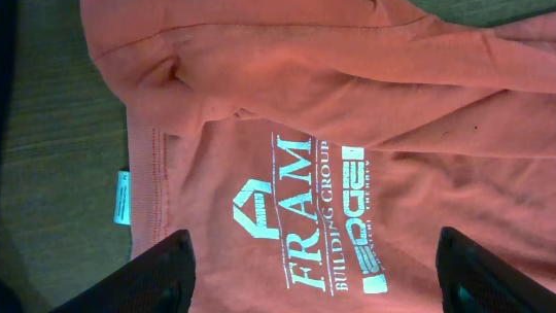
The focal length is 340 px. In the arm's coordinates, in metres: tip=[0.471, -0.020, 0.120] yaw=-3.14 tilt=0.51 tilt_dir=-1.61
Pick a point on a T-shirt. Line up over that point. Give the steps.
T-shirt: pixel (350, 124)
Where the gripper would land: (311, 190)
Error right in the picture ≈ 0.024 m
Error up in the picture ≈ 0.043 m
Picture right, in the arm's axes = (cos(yaw), sin(yaw)) = (cos(-3.14), sin(-3.14)) = (-1.000, -0.002)
Picture up, in the arm's axes = (-sin(yaw), cos(yaw)) = (0.002, -1.000)
Move = error right * picture right + error up * picture up = 0.024 * (-1.000, -0.002) + 0.043 * (0.002, -1.000) = (-0.024, -0.043) m
New position = tip + move = (0.471, -0.020) + (-0.024, -0.043) = (0.447, -0.063) m
Length of the move = sqrt((-0.024)^2 + (-0.043)^2) = 0.049 m
Lined up before moving (within 0.02 m)? 0.049 >= 0.02, so no
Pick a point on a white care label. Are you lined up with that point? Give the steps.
White care label: pixel (122, 213)
Where the gripper would land: (311, 190)
Error right in the picture ≈ -0.122 m
Error up in the picture ≈ -0.017 m
Picture right, in the arm's axes = (cos(yaw), sin(yaw)) = (cos(-3.14), sin(-3.14)) = (-1.000, -0.002)
Picture up, in the arm's axes = (-sin(yaw), cos(yaw)) = (0.002, -1.000)
Move = error right * picture right + error up * picture up = -0.122 * (-1.000, -0.002) + (-0.017) * (0.002, -1.000) = (0.122, 0.017) m
New position = tip + move = (0.471, -0.020) + (0.122, 0.017) = (0.593, -0.003) m
Length of the move = sqrt(0.122^2 + 0.017^2) = 0.123 m
Lined up (within 0.02 m)? 0.123 >= 0.02, so no
